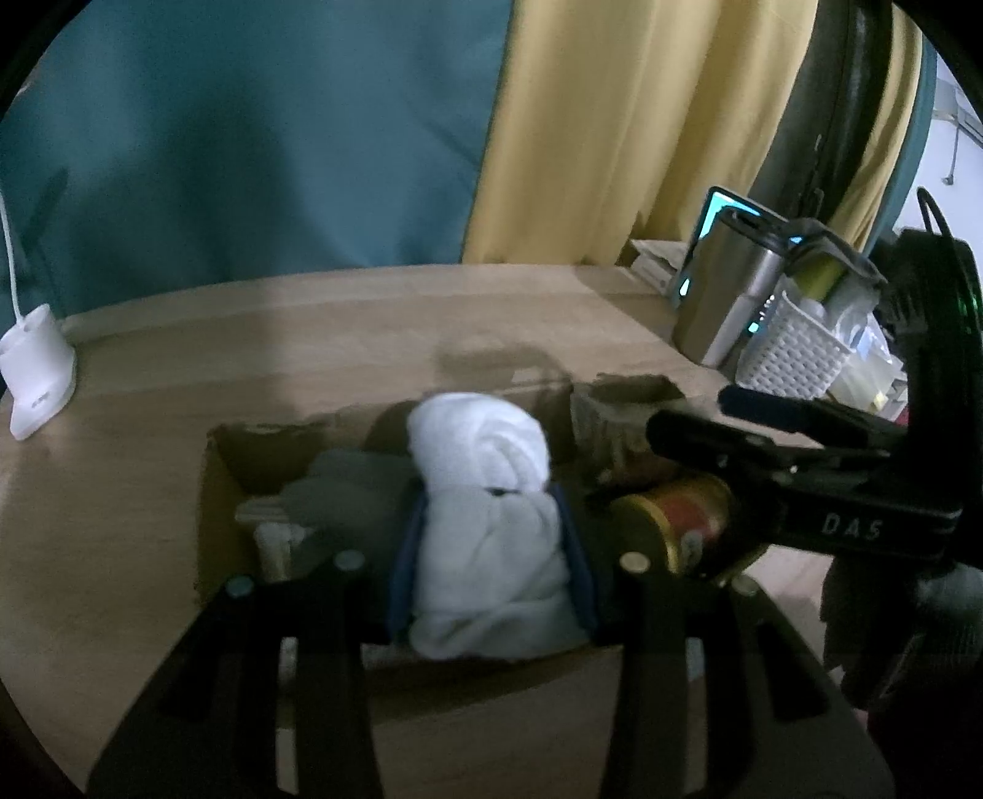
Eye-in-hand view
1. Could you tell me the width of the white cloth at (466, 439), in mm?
46 millimeters
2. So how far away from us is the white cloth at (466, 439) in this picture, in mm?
120 millimeters
